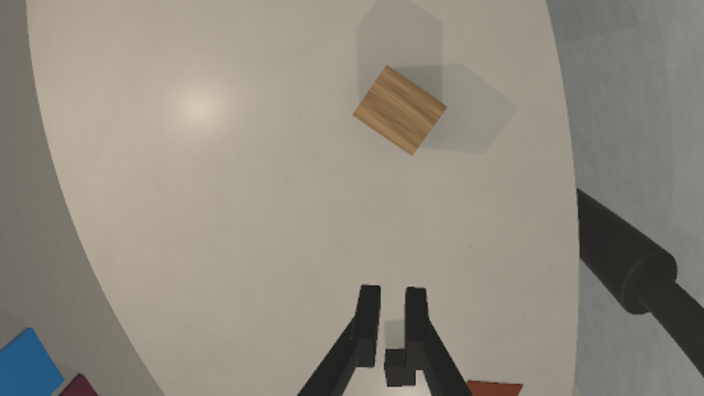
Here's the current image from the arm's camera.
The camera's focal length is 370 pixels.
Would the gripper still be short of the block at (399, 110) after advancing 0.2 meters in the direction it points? no
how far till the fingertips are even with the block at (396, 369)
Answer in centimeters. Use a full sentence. Measured along the approach axis, the fingertips are short of the block at (396, 369) by 18.6 centimeters.
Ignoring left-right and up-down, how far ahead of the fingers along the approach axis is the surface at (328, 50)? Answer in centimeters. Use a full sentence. The fingertips would come level with the surface at (328, 50) after a forward move of 21.5 centimeters.
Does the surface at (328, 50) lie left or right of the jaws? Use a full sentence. For alignment with the surface at (328, 50), the direction of travel is left.
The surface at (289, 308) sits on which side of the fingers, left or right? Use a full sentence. To grasp the surface at (289, 308), the jaws have to slide left.
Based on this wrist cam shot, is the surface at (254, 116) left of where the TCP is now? yes
